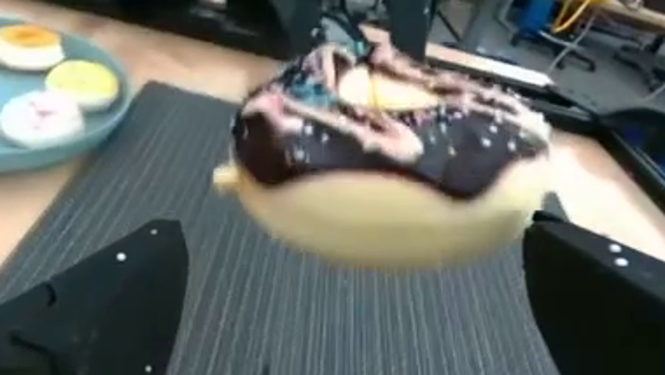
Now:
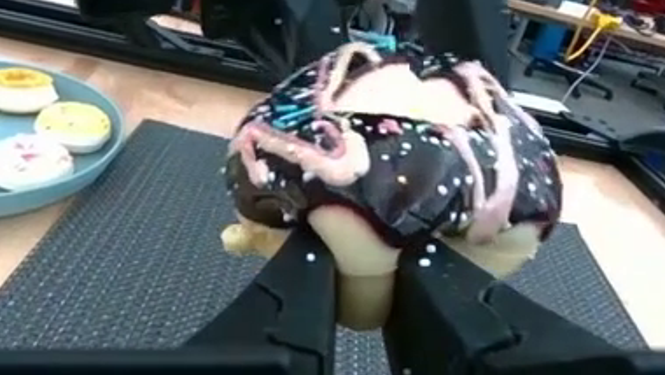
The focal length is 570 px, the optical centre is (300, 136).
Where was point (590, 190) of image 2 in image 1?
[571, 161]
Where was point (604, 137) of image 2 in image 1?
[586, 111]
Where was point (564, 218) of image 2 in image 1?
[547, 185]
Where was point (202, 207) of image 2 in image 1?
[206, 167]
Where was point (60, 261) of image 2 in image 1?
[77, 215]
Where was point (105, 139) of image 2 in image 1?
[114, 99]
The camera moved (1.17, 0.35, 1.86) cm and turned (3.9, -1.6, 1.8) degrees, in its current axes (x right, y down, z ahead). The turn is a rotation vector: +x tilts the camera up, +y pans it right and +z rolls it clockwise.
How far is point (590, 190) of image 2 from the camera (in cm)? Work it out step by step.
In image 1: (571, 161)
Lens distortion: small
Corrected for the turn = (571, 161) rotated by (-3.9, 1.6, -1.8) degrees = (593, 192)
Disparity in x = 593 - 590 = 3 px, too small to triangulate
Depth: about 52.4 cm
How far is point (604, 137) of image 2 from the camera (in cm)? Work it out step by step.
In image 1: (586, 111)
Lens distortion: small
Corrected for the turn = (586, 111) rotated by (-3.9, 1.6, -1.8) degrees = (606, 140)
Disparity in y = 140 - 137 = 3 px, too small to triangulate
Depth: about 60.3 cm
